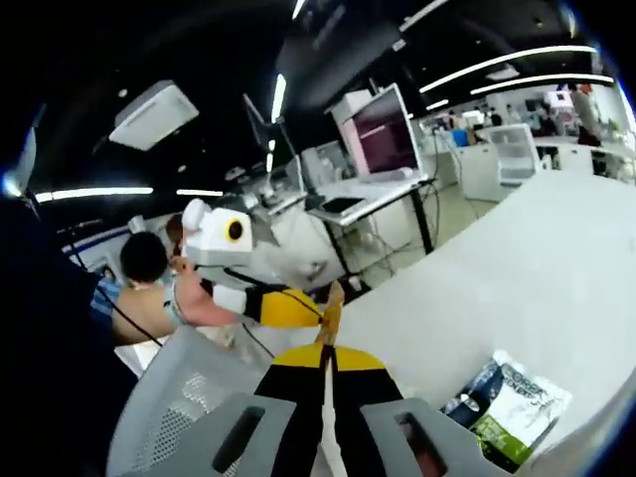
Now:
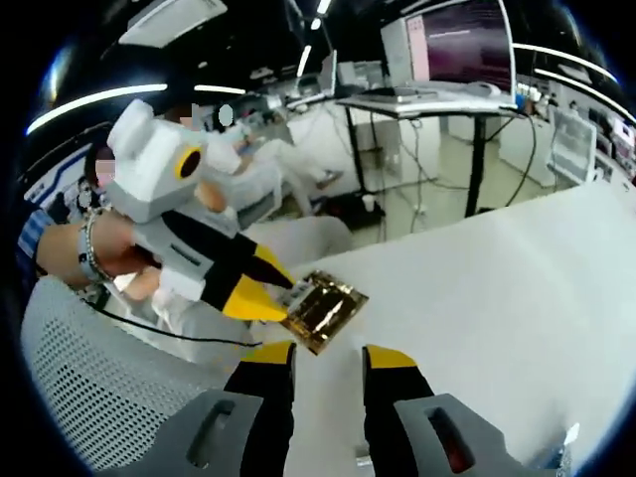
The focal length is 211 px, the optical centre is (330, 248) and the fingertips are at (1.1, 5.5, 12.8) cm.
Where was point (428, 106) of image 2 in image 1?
[361, 212]
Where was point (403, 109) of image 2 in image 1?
[346, 221]
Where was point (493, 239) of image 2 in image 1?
[430, 275]
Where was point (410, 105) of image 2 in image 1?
[350, 216]
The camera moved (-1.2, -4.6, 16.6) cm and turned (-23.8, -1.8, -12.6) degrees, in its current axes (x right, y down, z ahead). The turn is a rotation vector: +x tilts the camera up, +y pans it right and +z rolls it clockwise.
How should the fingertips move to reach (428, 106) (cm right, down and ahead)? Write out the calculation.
Match in image 1: (361, 212)
Lens distortion: too large to triangulate
Depth ≈ 19.4 cm
Right of the camera ≈ 12.0 cm
Down from the camera ≈ -17.4 cm
Offset = (right, down, depth) - fingertips = (12.0, -17.4, 19.4) - (1.1, 5.5, 12.8) = (10.9, -22.9, 6.6) cm
If I closed now, would that point be between the fingertips? no
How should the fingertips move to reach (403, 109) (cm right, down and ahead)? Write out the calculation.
Match in image 1: (346, 221)
Lens distortion: too large to triangulate
Depth ≈ 19.6 cm
Right of the camera ≈ 8.5 cm
Down from the camera ≈ -16.2 cm
Offset = (right, down, depth) - fingertips = (8.5, -16.2, 19.6) - (1.1, 5.5, 12.8) = (7.4, -21.7, 6.8) cm
If I closed now, would that point be between the fingertips? no
